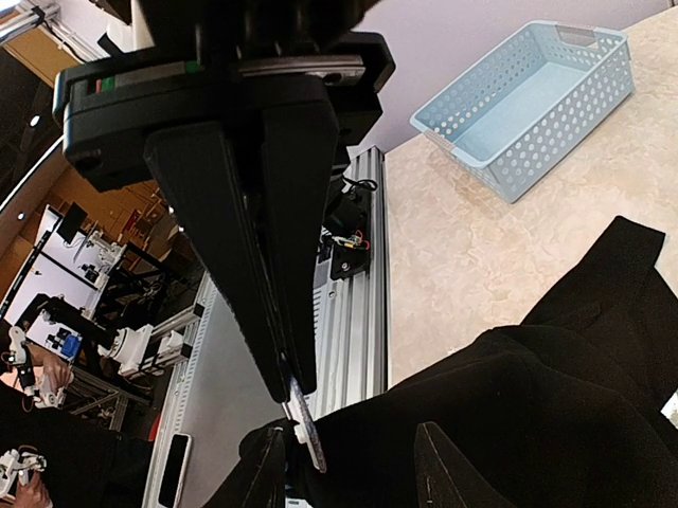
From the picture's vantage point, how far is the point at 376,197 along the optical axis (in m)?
0.611

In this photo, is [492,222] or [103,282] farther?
[103,282]

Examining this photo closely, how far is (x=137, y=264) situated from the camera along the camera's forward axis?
135.33 inches

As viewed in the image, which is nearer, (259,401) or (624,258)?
(624,258)

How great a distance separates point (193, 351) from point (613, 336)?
2.527 feet

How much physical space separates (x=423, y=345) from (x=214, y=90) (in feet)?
1.183

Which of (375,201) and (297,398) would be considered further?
(375,201)

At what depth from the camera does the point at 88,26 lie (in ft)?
1.648

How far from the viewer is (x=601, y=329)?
0.250m

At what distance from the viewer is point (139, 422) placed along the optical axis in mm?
2513

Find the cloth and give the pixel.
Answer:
(530, 414)

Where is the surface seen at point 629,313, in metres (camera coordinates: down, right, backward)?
(0.051, 0.250, -0.242)

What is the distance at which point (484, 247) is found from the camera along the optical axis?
405 mm

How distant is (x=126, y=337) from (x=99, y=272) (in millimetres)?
2670

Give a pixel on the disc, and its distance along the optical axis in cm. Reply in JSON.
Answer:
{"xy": [308, 429], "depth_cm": 9.9}

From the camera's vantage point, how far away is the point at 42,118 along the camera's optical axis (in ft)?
11.047

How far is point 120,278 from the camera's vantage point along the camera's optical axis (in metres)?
3.051

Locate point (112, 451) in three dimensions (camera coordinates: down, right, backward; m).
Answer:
(0.490, -0.571, -0.682)
